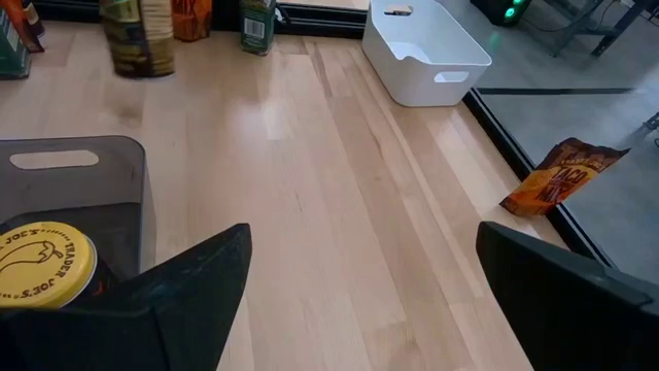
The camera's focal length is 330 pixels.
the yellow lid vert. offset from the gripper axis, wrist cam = 1.5 inches down
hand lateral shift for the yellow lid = 6.2 inches left
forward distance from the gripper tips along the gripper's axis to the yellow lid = 2.1 inches
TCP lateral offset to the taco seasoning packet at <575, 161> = 9.8 inches right
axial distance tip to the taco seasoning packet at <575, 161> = 9.5 inches
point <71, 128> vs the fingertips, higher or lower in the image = higher
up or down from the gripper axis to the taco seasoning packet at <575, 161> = down
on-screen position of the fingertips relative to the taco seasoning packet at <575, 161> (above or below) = below
